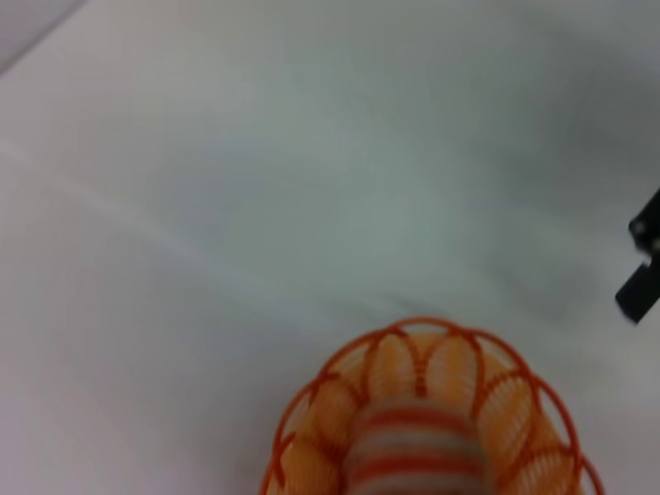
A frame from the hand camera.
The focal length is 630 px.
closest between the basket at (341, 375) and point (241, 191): The basket at (341, 375).
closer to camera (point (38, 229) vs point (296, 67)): Point (38, 229).
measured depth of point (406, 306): 350 millimeters.
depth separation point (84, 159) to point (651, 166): 66 millimeters.
